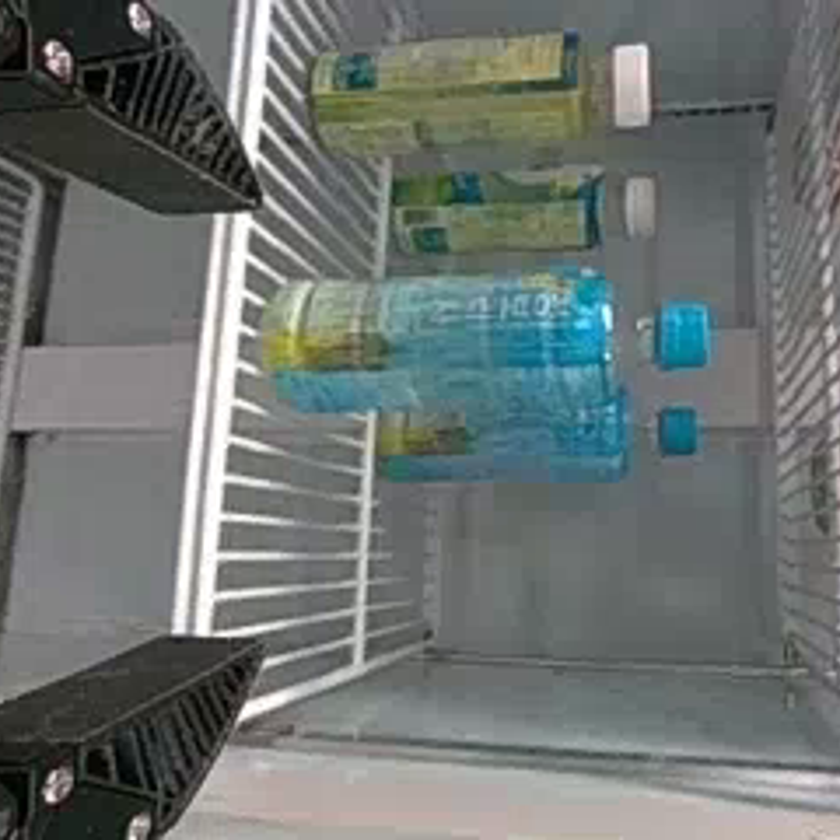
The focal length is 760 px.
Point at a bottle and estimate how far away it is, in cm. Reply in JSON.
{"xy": [519, 92], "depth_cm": 37.9}
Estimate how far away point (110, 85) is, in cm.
12.8
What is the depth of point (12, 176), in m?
0.758
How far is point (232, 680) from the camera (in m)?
0.158
